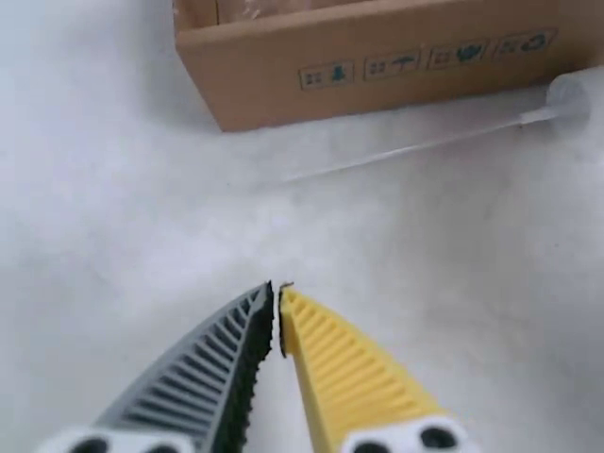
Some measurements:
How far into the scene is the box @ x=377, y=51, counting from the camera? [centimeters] 17.3 cm.
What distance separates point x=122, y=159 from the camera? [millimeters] 233 mm.
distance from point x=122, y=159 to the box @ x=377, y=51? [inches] 5.8 in.
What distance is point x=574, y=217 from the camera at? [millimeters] 200 mm.
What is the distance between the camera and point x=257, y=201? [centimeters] 21.4 cm.
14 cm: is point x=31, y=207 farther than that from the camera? Yep.
